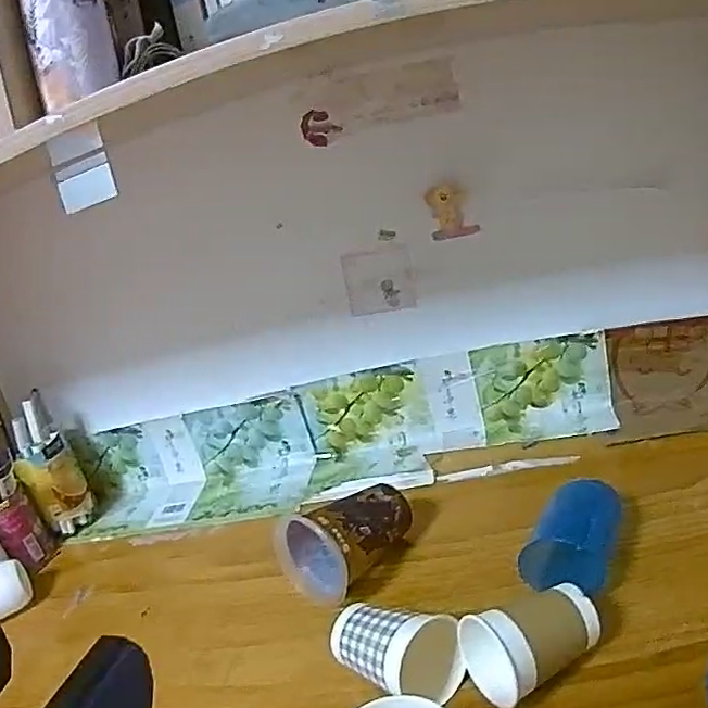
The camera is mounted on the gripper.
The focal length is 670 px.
[request] If you scanned the image starting at its right edge, which would you reach last, the blue cup at x=576, y=538 or the checked cup at x=396, y=648?
[reply] The checked cup
[request] Was the camera aimed too far left to have the blue cup at x=576, y=538 centred?
[reply] Yes
[request] If the items were numbered upward starting from the bottom of the picture, which of the checked cup at x=396, y=648 or the blue cup at x=576, y=538 gets the larger number?
[reply] The blue cup
[request] The arm must reach the brown-sleeve cup at x=532, y=641, starting from the checked cup at x=396, y=648; which direction across the image is that, left or right?
[reply] Right
[request] Hauling the brown-sleeve cup at x=532, y=641 over to the dark cup at x=344, y=534, which side of the brown-sleeve cup at x=532, y=641 is the leading side, right or left?
[reply] Left
